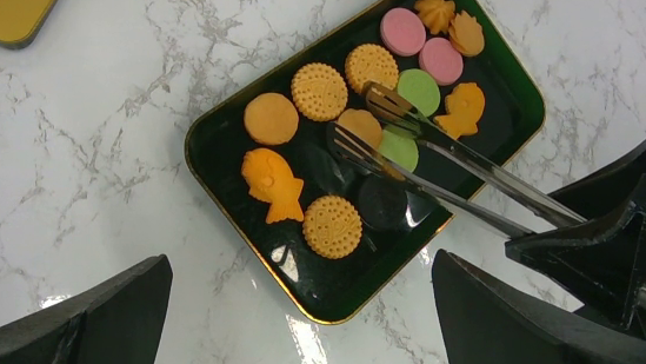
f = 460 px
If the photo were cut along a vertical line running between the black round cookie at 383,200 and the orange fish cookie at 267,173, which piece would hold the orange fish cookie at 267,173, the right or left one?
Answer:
left
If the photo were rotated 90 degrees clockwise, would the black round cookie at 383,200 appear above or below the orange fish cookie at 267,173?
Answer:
below
